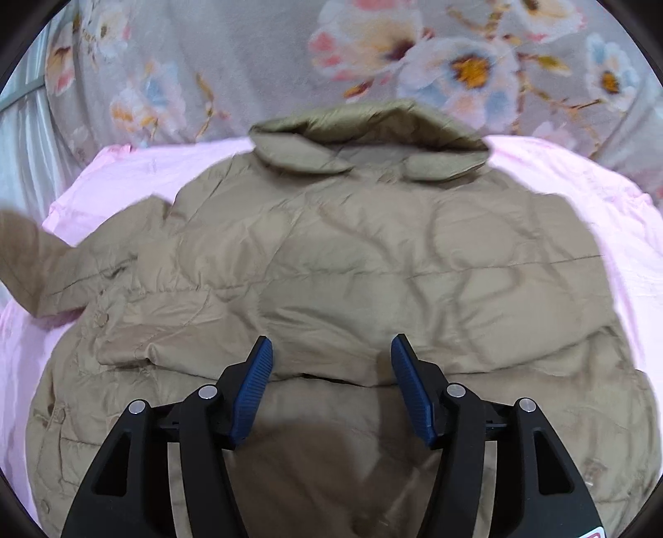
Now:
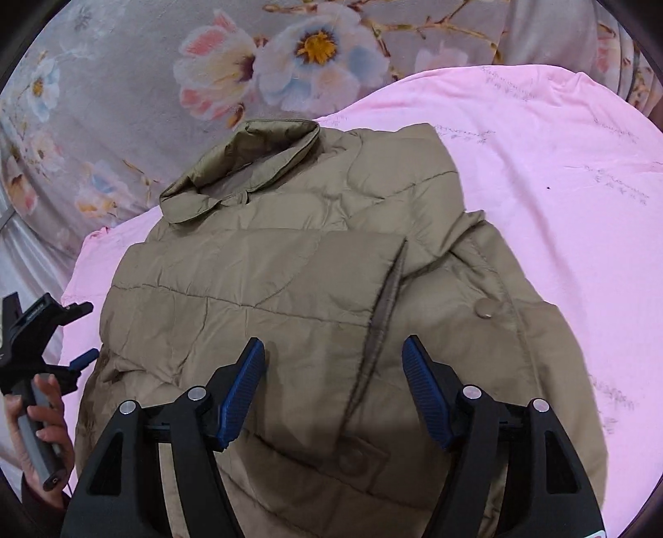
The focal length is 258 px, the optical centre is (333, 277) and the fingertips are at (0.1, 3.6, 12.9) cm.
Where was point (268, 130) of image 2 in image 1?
[438, 126]
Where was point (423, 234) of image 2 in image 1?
[595, 305]
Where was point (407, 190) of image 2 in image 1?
[585, 259]
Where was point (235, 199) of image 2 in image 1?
[375, 176]
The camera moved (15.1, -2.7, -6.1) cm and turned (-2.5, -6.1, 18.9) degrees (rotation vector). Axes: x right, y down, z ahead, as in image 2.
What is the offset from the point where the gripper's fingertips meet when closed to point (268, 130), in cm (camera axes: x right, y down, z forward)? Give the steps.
Match in image 1: (438, 126)
Lens distortion: too large to triangulate
Depth by eye ≈ 26.4 cm
Right of the camera ≈ -7.7 cm
Down from the camera ≈ -17.5 cm
From the fingertips = (right, down, depth) - fingertips = (-7.7, -17.5, 26.4) - (0.1, 3.6, 12.9) = (-7.8, -21.1, 13.5) cm
Between the fingers? no
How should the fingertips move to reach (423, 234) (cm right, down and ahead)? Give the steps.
Match in image 1: (595, 305)
Lens distortion: too large to triangulate
Depth by eye ≈ 15.4 cm
Right of the camera ≈ 5.7 cm
Down from the camera ≈ -2.7 cm
From the fingertips = (right, down, depth) - fingertips = (5.7, -2.7, 15.4) - (0.1, 3.6, 12.9) = (5.6, -6.3, 2.5) cm
Between the fingers? no
